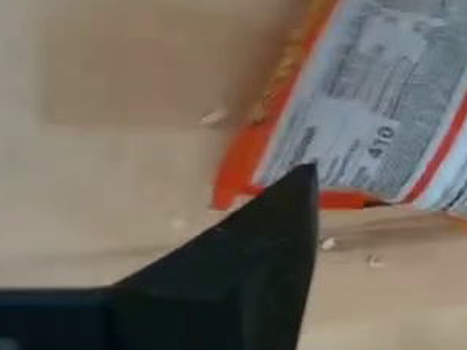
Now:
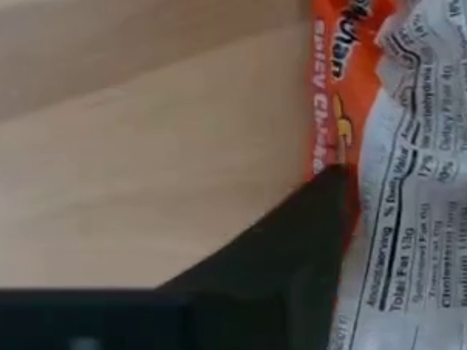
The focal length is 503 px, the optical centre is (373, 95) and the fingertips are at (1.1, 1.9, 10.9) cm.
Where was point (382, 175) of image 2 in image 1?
[355, 14]
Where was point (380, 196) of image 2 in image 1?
[350, 24]
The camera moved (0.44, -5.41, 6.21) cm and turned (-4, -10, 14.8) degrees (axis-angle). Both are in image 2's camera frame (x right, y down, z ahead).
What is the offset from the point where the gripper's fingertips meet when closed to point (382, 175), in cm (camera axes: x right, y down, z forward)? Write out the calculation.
Match in image 1: (355, 14)
Lens distortion: small
Without the rotation = (355, 14) rotated by (4, 10, -14.8) degrees = (417, -27)
Parallax in y = -27 - 175 = -202 px
Pixels from centre = -27 - 95 = -122 px
Depth = (focal length × move down - pixels from centre × move ahead) / parallax = (503 × (-5.41) - (-122) × 6.21) / (-202) = (-2721.23 - (-757.62)) / (-202) = -1963.61 / (-202) = 9.7 cm
Right of the camera = (x - centre x) × depth / focal length = (382 - 373) × 9.7 / 503 = 0.2 cm
Down from the camera = (y - centre y) × depth / focal length = (175 - 95) × 9.7 / 503 = 1.5 cm
From the fingertips = (right, down, depth) - fingertips = (0.2, 1.5, 9.7) - (1.1, 1.9, 10.9) = (-0.9, -0.4, -1.2) cm
Between the fingers? yes
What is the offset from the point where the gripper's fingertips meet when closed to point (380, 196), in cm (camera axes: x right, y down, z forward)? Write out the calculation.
Match in image 1: (350, 24)
Lens distortion: small
Without the rotation = (350, 24) rotated by (4, 10, -14.8) degrees = (415, -15)
Parallax in y = -15 - 196 = -211 px
Pixels from centre = -15 - 95 = -110 px
Depth = (focal length × move down - pixels from centre × move ahead) / parallax = (503 × (-5.41) - (-110) × 6.21) / (-211) = (-2721.23 - (-683.1)) / (-211) = -2038.13 / (-211) = 9.7 cm
Right of the camera = (x - centre x) × depth / focal length = (380 - 373) × 9.7 / 503 = 0.1 cm
Down from the camera = (y - centre y) × depth / focal length = (196 - 95) × 9.7 / 503 = 1.9 cm
From the fingertips = (right, down, depth) - fingertips = (0.1, 1.9, 9.7) - (1.1, 1.9, 10.9) = (-1.0, 0.0, -1.2) cm
Between the fingers? yes
